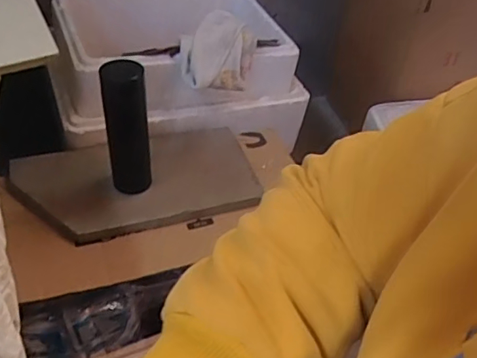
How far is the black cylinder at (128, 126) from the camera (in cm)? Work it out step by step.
Opposite edges: (120, 59), (132, 194)
Real span ≈ 20.4 cm
Span in pixels = √((132 - 120)² + (194 - 59)²) = 136 px
Focal length ≈ 510 px
Distance = focal length · real span / span in pixels = 510 · 20.4 / 136 = 76.5 cm
